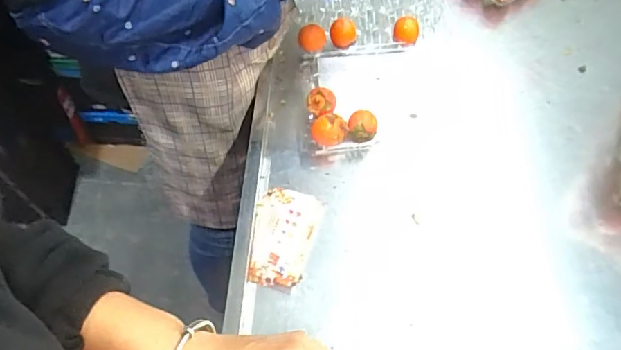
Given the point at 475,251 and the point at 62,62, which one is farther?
the point at 62,62

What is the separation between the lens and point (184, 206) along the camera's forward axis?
0.862 metres

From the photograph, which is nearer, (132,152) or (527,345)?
(527,345)

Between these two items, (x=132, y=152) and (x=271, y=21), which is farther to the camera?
(x=132, y=152)

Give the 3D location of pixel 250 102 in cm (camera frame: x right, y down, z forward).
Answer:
(-8.3, -10.0, 67.5)

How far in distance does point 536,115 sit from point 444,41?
6.97 inches

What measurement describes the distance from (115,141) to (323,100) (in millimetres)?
1151

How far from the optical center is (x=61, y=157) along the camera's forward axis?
5.214 feet

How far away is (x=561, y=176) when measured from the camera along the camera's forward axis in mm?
633

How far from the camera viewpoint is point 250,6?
0.460m

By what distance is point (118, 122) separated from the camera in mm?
1514

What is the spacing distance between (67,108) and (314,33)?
1.046 m

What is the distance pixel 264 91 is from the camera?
0.686 meters

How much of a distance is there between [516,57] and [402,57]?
0.588 feet

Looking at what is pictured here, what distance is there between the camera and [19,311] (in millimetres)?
236

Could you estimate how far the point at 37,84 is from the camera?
1.373m

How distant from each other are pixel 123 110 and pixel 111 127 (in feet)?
0.308

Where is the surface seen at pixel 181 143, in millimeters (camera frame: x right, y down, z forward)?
(-182, -44, 692)

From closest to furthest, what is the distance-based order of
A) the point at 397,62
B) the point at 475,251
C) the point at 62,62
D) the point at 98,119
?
the point at 475,251, the point at 397,62, the point at 62,62, the point at 98,119

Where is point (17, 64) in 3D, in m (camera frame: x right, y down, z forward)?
(-0.786, -0.295, 1.308)

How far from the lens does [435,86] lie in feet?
2.300

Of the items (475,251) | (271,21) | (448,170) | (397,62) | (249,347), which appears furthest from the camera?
(397,62)

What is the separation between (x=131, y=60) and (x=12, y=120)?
1.238 m
